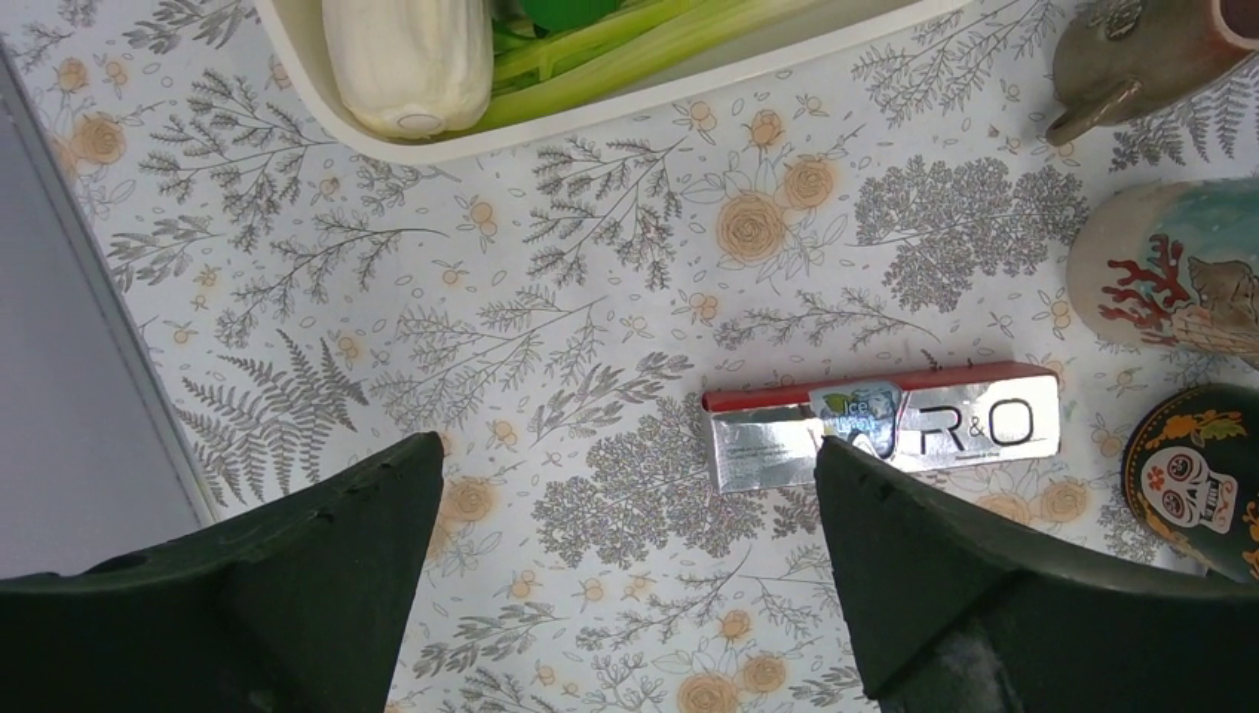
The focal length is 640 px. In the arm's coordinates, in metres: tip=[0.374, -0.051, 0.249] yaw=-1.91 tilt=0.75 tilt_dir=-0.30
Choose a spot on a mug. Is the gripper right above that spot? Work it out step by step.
Mug: at (1164, 251)
Where the gripper would land: (642, 347)
Gap right in the image: about 0.249 m
Gap up in the image: about 0.055 m
Image right, in the arm's axes = (cos(yaw), sin(yaw)) = (cos(-1.91), sin(-1.91)) = (-0.333, -0.943)
Image up, in the arm's axes = (-sin(yaw), cos(yaw)) = (0.943, -0.333)
Move = gap right * image right + gap up * image up = 0.249 * (-0.333, -0.943) + 0.055 * (0.943, -0.333) = (-0.031, -0.253) m
Goal = tip + move = (0.374, -0.051) + (-0.031, -0.253) = (0.343, -0.304) m
Distance to move = sqrt((-0.031)^2 + (-0.253)^2) = 0.255 m
Lined up (within 0.02 m)? 0.255 >= 0.02, so no
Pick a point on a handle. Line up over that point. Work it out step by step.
Handle: at (1086, 115)
Where the gripper would land: (642, 347)
Gap right in the image: about 0.225 m
Gap up in the image: about 0.125 m
Image right, in the arm's axes = (cos(yaw), sin(yaw)) = (cos(-1.91), sin(-1.91)) = (-0.333, -0.943)
Image up, in the arm's axes = (-sin(yaw), cos(yaw)) = (0.943, -0.333)
Move = gap right * image right + gap up * image up = 0.225 * (-0.333, -0.943) + 0.125 * (0.943, -0.333) = (0.043, -0.254) m
Goal = tip + move = (0.374, -0.051) + (0.043, -0.254) = (0.417, -0.305) m
Distance to move = sqrt(0.043^2 + (-0.254)^2) = 0.258 m
Lined up before moving (within 0.02 m)? 0.258 >= 0.02, so no
